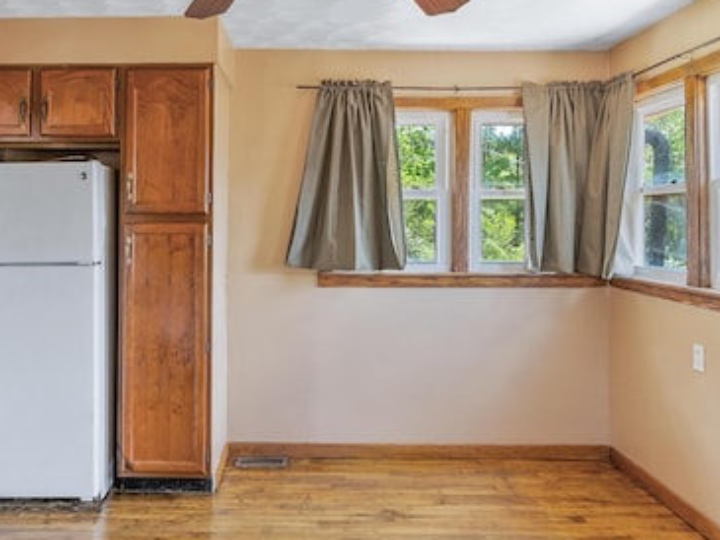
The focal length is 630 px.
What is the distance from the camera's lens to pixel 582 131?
3.72 metres

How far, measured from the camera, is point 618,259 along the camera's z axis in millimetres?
3630

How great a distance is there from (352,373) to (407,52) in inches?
76.5

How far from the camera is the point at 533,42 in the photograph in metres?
3.59

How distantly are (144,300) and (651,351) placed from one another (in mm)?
2638

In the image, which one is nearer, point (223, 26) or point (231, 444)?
point (223, 26)

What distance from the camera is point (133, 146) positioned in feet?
10.3

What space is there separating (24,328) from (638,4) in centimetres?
330

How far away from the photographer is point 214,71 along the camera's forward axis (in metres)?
3.14

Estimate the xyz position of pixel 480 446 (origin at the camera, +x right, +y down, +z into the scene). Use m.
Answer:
(0.71, 1.04, 3.87)

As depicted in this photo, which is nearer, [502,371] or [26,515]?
[26,515]

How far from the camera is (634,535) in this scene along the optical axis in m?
2.98

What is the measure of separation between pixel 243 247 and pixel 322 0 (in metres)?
1.52

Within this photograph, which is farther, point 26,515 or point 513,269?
point 513,269

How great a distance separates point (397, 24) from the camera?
3224 mm

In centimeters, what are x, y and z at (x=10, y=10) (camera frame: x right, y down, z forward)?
(-170, -126, 293)

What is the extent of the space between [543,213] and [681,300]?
2.91 ft

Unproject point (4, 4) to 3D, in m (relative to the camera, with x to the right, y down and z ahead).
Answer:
(-1.68, -1.25, 2.85)

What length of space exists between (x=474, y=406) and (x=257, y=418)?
1.29 metres

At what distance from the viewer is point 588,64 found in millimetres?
3805

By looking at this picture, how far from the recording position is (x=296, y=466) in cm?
369
